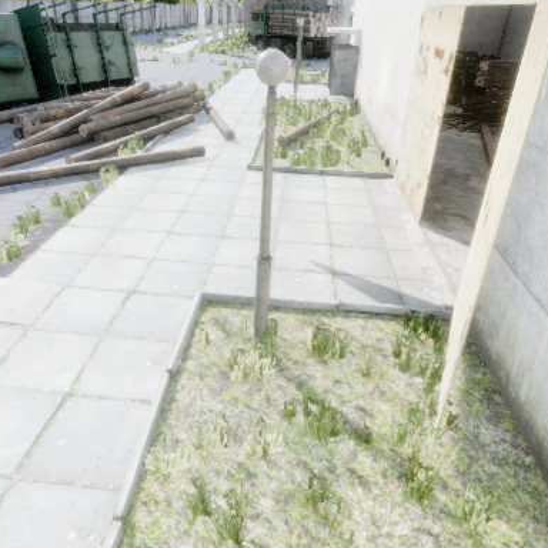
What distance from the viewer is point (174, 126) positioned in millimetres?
14467

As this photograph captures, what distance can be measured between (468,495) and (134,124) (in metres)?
13.6

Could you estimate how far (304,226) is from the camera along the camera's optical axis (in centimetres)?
900

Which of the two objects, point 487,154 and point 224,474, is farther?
point 487,154

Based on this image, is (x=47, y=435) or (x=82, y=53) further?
(x=82, y=53)

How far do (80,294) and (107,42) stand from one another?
17.2 metres

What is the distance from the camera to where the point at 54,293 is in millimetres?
6571

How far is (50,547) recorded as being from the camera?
146 inches

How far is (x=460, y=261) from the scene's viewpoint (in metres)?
7.85

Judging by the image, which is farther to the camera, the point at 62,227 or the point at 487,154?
the point at 487,154

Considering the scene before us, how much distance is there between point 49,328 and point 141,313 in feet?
3.86

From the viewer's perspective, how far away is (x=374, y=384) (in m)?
5.33

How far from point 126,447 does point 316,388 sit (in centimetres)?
209

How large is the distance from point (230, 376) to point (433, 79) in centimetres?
684

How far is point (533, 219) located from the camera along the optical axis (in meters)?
4.85

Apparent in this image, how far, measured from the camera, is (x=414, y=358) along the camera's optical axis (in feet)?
19.1

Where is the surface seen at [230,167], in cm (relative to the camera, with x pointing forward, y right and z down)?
(1190, -117, -285)

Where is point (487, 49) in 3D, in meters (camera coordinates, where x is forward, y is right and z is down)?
(24.85, 11.84, -12.56)

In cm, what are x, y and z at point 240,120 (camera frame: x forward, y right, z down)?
(1672, -128, -580)

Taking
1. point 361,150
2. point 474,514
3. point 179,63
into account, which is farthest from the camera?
point 179,63

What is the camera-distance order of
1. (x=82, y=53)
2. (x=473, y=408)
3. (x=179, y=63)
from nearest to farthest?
(x=473, y=408) < (x=82, y=53) < (x=179, y=63)

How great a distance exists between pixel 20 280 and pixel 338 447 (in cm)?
513

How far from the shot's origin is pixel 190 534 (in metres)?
3.86
